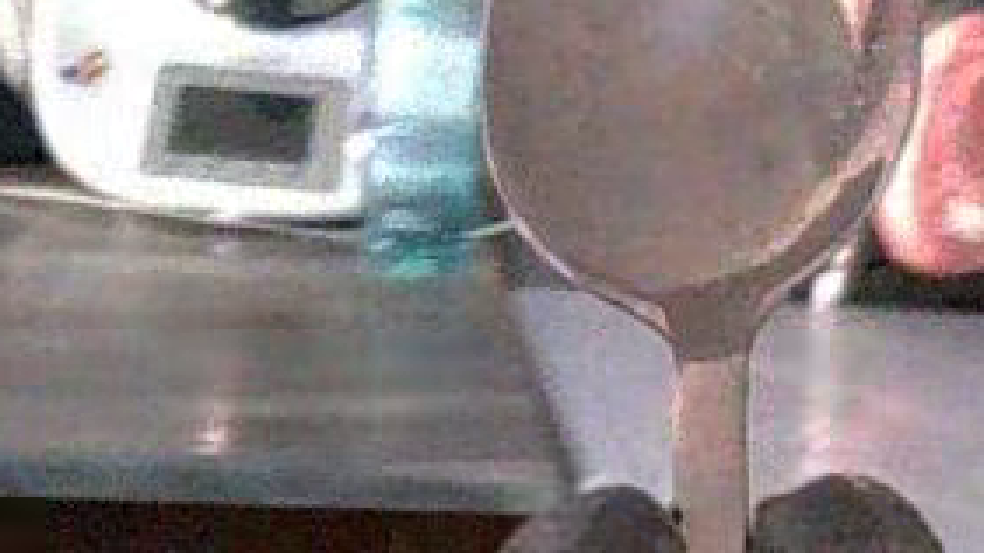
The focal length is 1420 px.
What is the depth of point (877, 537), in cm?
8.8
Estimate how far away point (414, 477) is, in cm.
57.1
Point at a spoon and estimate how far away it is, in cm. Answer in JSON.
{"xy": [702, 8], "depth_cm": 12.2}
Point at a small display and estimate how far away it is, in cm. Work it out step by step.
Pixel: (250, 127)
Endpoints: (171, 119), (311, 131)
Size in pixels = sqrt((311 - 171)^2 + (131 - 119)^2) = 141 px
Real size ≈ 9.1 cm
Depth = focal length * real size / size in pixels = 1420 * 9.1 / 141 = 91.6 cm
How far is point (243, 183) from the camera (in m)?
0.914
